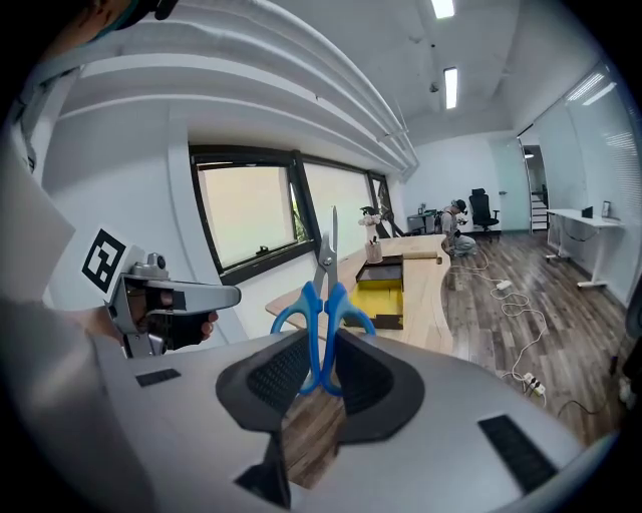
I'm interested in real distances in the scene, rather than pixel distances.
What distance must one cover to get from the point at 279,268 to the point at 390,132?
7.026 feet

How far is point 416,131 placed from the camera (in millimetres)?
2973

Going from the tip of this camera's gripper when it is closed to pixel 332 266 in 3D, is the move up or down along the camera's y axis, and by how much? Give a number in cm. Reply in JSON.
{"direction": "up", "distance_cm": 4.4}

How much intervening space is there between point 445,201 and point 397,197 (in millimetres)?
1376

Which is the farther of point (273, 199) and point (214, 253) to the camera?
point (273, 199)

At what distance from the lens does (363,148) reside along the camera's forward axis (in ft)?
5.941

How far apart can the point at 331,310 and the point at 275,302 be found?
29.58 inches

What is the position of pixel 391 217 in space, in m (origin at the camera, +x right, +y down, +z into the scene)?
(1.124, -0.613, 2.299)

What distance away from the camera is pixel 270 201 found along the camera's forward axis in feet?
4.230

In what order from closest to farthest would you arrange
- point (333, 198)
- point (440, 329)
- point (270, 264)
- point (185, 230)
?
point (440, 329) → point (185, 230) → point (270, 264) → point (333, 198)

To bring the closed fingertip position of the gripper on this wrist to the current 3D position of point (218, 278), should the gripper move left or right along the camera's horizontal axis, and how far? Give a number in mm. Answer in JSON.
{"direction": "left", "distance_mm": 458}

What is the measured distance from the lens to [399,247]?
3.801ft

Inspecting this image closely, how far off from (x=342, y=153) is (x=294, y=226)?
1.059 m

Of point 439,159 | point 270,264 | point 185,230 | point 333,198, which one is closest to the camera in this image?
point 185,230

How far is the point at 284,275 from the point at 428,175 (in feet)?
14.139

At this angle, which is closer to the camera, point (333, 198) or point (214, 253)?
point (214, 253)

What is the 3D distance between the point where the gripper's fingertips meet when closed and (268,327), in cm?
123.6

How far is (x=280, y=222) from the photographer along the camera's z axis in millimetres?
1401

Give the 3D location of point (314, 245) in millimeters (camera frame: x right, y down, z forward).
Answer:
(-78, -93, 1454)

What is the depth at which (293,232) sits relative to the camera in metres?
1.526

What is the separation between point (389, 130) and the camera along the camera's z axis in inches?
60.18

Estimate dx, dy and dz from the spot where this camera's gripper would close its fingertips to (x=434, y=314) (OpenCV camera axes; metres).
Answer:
(0.373, 0.139, 0.303)

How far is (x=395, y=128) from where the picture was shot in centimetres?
146.4

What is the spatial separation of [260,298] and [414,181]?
14.725ft

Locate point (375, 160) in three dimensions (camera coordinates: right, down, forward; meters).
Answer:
(0.846, -1.513, 2.111)

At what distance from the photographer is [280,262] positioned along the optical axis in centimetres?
118.2

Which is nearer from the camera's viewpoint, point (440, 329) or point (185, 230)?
point (440, 329)
